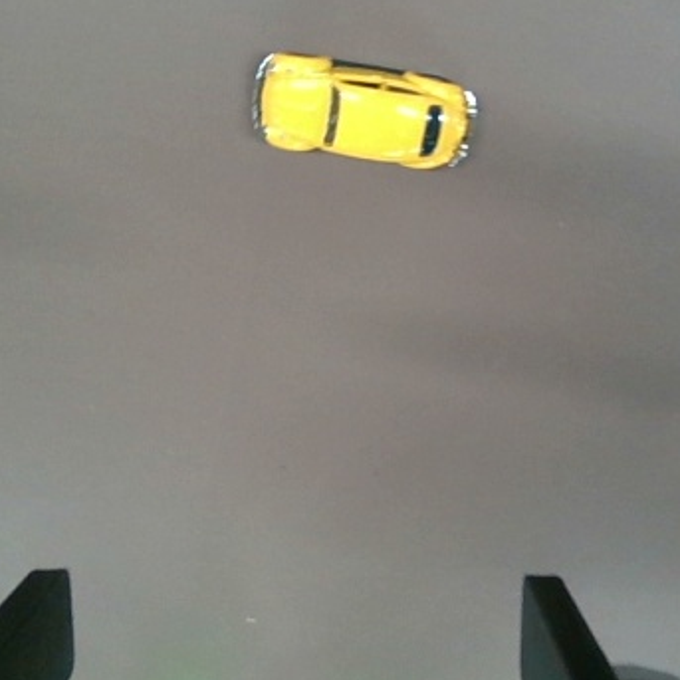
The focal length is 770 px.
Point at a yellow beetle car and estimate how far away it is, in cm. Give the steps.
Position in the image: (316, 102)
Edges: (255, 96), (471, 127)
Size in pixels = sqrt((471 - 255)**2 + (127 - 96)**2) = 218 px
Physical size ~ 11.2 cm
Depth = focal length * physical size / size in pixels = 770 * 11.2 / 218 = 39.6 cm
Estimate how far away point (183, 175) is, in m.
0.422
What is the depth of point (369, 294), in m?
0.451
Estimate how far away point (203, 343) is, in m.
0.466
